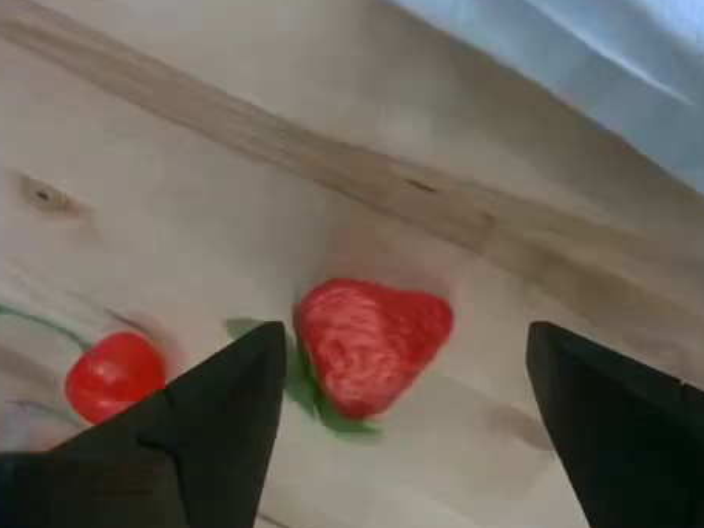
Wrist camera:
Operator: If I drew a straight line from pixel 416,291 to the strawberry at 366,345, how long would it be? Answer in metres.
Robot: about 0.024 metres
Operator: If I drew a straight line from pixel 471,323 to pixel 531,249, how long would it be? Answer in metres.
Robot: about 0.024 metres
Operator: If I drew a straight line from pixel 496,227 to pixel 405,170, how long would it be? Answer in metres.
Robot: about 0.025 metres
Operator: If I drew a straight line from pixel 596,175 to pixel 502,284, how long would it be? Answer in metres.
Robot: about 0.032 metres
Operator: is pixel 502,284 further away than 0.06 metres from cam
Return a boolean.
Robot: true
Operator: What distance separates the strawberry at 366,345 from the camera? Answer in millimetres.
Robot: about 108 millimetres
